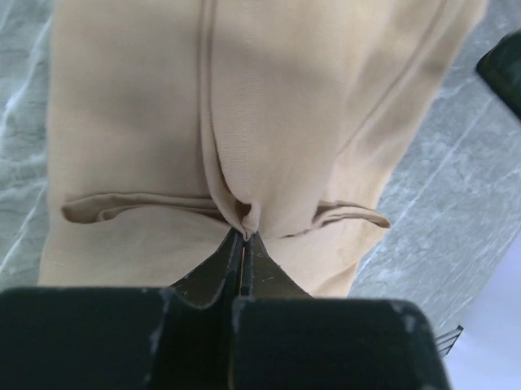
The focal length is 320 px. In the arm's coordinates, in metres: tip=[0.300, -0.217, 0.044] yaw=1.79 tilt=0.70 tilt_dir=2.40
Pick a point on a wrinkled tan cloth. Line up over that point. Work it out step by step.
Wrinkled tan cloth: pixel (205, 117)
Where the gripper would land: (235, 224)
Offset right in the image ≈ -0.007 m
Offset up in the image ≈ 0.052 m
Image right, in the arm's axes = (cos(yaw), sin(yaw)) = (cos(1.79), sin(1.79)) = (-0.217, 0.976)
Image up, in the arm's axes = (-sin(yaw), cos(yaw)) = (-0.976, -0.217)
Move = offset right × image right + offset up × image up = -0.007 × (-0.217, 0.976) + 0.052 × (-0.976, -0.217) = (-0.049, -0.018) m
Target = tip + move = (0.300, -0.217) + (-0.049, -0.018) = (0.251, -0.235) m
Length of the move = √((-0.049)² + (-0.018)²) = 0.052 m
Already lined up (within 0.02 m)? 0.052 ≥ 0.02, so no
